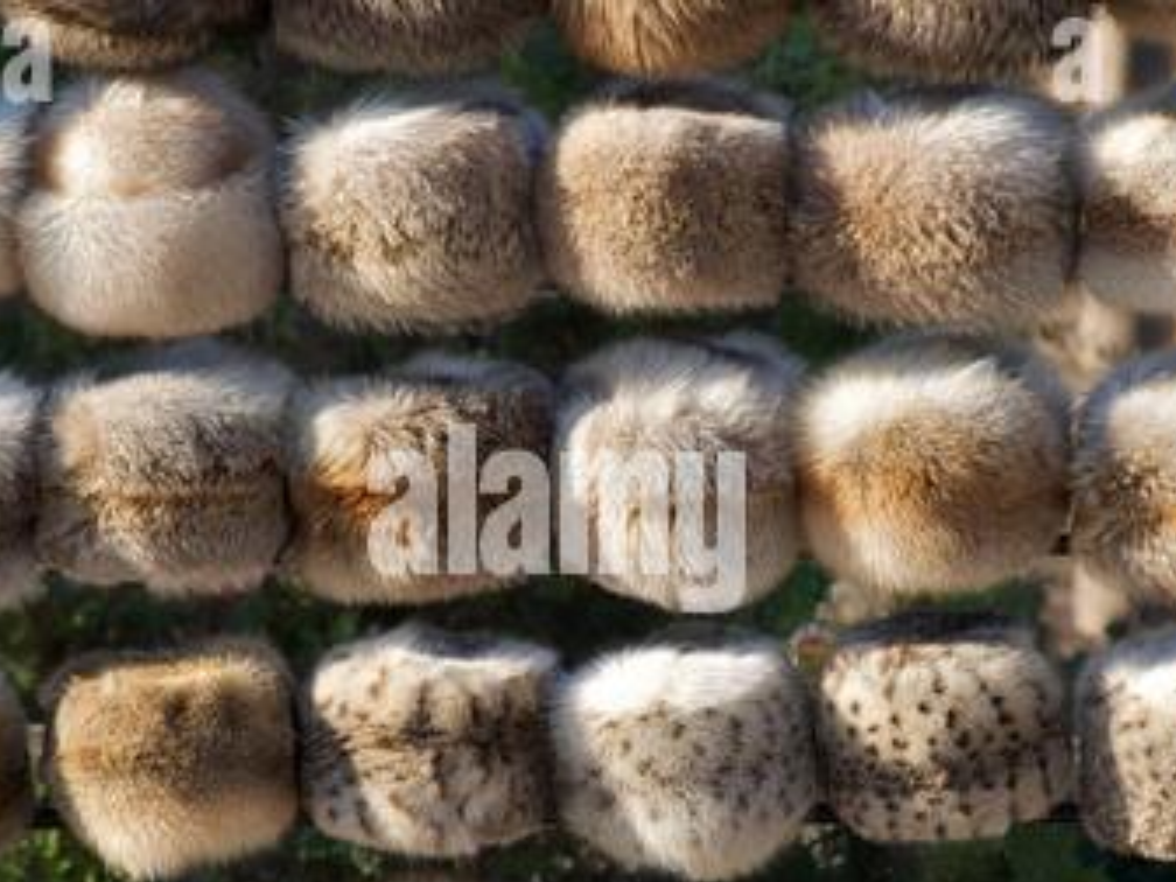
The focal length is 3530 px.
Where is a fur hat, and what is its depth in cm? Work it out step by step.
Position in the image: (936, 208)
Opposite edges: (796, 208), (1076, 208)
Apparent span = 1076 - 796 = 280 px
True span ~ 24.9 cm
Depth = focal length * true span / apparent span = 3530 * 24.9 / 280 = 313.9 cm
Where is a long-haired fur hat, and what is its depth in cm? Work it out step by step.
Position in the image: (414, 211)
Opposite edges: (292, 246), (533, 180)
Apparent span = sqrt((533 - 292)**2 + (246 - 180)**2) = 250 px
True span ~ 22.4 cm
Depth = focal length * true span / apparent span = 3530 * 22.4 / 250 = 316.3 cm
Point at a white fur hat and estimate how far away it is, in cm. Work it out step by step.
Position in the image: (152, 208)
Opposite edges: (145, 337), (162, 78)
Apparent span = sqrt((162 - 145)**2 + (337 - 78)**2) = 260 px
True span ~ 23.2 cm
Depth = focal length * true span / apparent span = 3530 * 23.2 / 260 = 315.0 cm
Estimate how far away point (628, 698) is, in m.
3.183
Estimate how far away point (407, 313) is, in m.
3.171
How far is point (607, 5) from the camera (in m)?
3.124
